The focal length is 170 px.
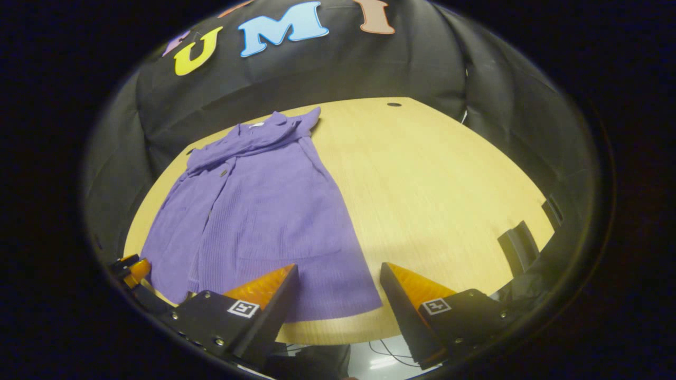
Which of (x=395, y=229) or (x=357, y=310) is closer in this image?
(x=357, y=310)

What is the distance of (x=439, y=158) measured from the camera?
254 mm

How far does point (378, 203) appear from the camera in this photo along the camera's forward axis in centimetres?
20.1

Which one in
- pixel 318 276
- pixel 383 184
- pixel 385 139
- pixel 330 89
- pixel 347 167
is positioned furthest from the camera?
pixel 330 89

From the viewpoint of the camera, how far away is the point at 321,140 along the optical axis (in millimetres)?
337

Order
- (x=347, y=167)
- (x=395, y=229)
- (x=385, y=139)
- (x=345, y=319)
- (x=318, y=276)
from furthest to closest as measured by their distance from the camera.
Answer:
(x=385, y=139) → (x=347, y=167) → (x=395, y=229) → (x=318, y=276) → (x=345, y=319)

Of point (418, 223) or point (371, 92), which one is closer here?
point (418, 223)

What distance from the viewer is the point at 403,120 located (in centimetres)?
38.9

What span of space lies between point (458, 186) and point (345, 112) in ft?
1.342

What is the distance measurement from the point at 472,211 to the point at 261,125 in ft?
1.944

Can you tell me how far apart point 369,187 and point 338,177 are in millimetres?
50

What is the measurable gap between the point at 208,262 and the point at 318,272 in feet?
0.442

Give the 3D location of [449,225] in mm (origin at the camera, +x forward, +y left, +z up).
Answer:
(165, -128, -40)

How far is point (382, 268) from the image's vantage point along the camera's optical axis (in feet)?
0.448

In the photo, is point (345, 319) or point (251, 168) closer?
point (345, 319)

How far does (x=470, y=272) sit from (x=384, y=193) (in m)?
0.154

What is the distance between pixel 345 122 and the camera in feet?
1.322

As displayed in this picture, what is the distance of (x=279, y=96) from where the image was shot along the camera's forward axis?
0.534m

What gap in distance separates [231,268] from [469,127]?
2.995 feet

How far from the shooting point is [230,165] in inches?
11.19

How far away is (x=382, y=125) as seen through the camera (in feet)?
1.204

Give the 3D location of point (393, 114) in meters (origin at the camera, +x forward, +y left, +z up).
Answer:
(0.426, -0.158, 0.266)

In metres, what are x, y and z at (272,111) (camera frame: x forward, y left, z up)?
(0.582, 0.271, 0.390)
